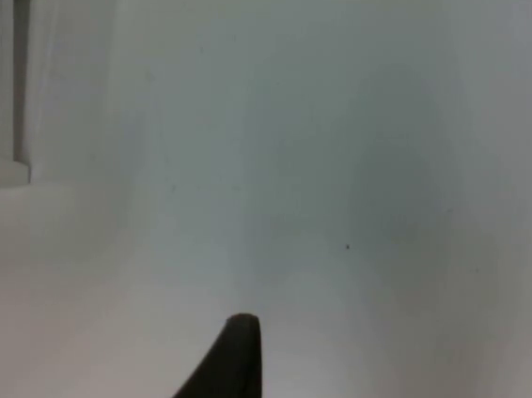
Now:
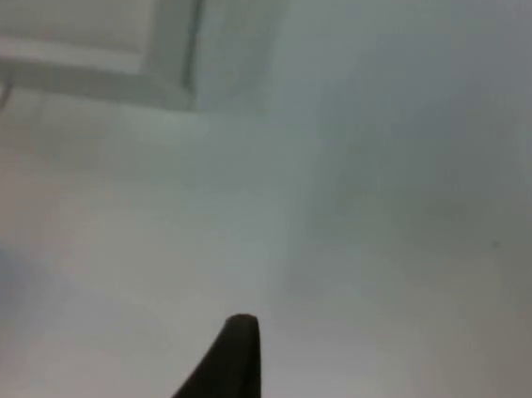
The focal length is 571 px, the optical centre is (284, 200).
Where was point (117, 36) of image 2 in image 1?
out of view
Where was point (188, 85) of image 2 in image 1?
[20, 160]
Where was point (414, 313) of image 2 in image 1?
[286, 335]
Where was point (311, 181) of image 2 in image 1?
[163, 229]
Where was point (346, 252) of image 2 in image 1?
[211, 291]
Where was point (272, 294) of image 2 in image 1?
[145, 352]
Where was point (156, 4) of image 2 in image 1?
out of view
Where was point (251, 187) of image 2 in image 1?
[104, 249]
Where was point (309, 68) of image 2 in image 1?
[139, 118]
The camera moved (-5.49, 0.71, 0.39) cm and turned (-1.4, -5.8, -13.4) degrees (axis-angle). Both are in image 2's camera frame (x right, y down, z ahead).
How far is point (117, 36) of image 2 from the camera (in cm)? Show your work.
In image 1: out of view, so can't triangulate
Depth by eye ≈ 38.8 cm
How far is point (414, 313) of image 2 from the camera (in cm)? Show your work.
In image 1: (286, 335)
Lens distortion: small
Corrected for the turn = (286, 335) rotated by (1.4, 5.8, 13.4) degrees = (314, 324)
Shift in x = 314 - 414 = -100 px
Pixels from centre = 314 - 284 = 30 px
Depth = (focal length * move right - pixels from centre * move ahead) / shift = (571 * (-5.49) - 30 * 0.39) / (-100) = (-3134.79 - 11.7) / (-100) = -3146.49 / (-100) = 31.5 cm
